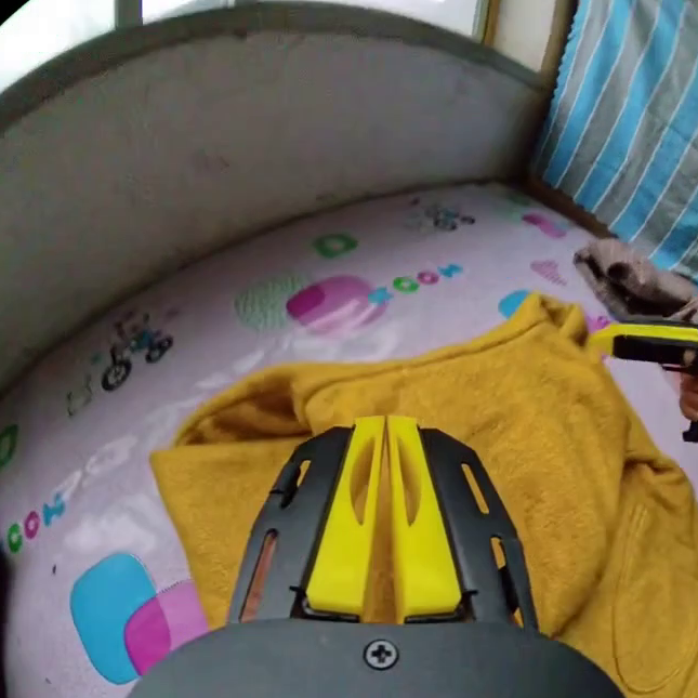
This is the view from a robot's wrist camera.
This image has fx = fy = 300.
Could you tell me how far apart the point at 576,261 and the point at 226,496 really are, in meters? Best guess: 0.89 m.
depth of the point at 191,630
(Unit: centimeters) Roughly 19 cm.
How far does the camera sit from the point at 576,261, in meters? It's 0.66 m away.
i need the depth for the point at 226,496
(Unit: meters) Roughly 0.25 m.
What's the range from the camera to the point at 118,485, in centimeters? Maybe 30 cm.
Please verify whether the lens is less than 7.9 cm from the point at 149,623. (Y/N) N
